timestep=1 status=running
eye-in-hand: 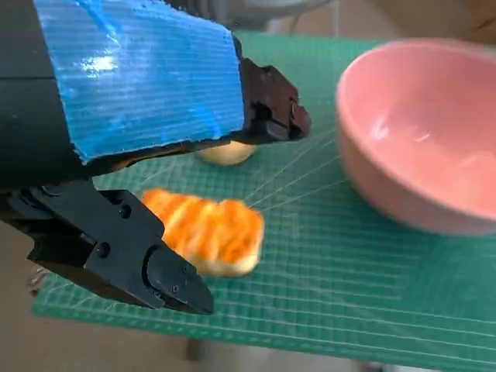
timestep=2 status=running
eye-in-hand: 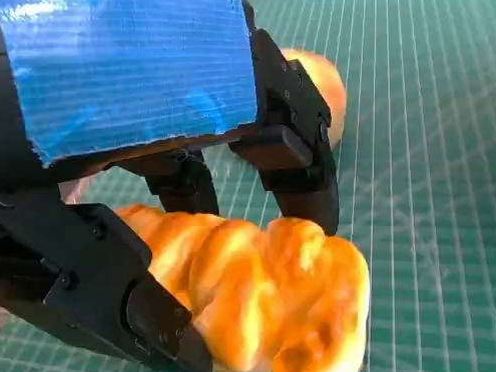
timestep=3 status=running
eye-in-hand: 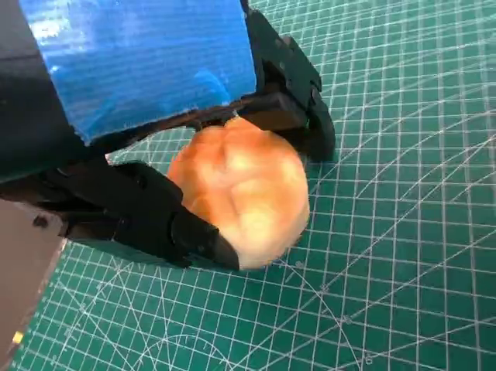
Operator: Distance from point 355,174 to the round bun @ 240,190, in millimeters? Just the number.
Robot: 65
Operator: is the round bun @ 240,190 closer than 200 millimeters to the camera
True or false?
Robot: true
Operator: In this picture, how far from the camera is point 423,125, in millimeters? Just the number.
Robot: 154
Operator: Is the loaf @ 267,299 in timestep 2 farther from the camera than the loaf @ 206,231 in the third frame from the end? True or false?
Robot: false
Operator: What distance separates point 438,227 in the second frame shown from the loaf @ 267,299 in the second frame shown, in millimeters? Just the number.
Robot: 102
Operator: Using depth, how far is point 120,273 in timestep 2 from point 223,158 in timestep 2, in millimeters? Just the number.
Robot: 169
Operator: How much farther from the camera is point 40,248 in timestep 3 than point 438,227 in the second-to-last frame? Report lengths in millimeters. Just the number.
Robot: 45
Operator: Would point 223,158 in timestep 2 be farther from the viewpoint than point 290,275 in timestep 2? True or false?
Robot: true
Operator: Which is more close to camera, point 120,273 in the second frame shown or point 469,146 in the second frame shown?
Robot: point 120,273 in the second frame shown
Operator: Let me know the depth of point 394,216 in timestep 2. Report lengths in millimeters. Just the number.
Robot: 194
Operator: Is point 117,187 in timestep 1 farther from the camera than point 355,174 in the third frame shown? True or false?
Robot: true
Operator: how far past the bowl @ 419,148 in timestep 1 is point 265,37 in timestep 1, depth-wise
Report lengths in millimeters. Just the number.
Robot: 139
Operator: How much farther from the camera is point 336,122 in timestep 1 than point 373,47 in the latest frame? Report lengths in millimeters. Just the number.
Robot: 168
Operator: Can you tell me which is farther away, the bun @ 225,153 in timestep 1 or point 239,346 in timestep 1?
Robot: bun @ 225,153 in timestep 1
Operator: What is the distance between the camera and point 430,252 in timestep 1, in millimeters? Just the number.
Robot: 269
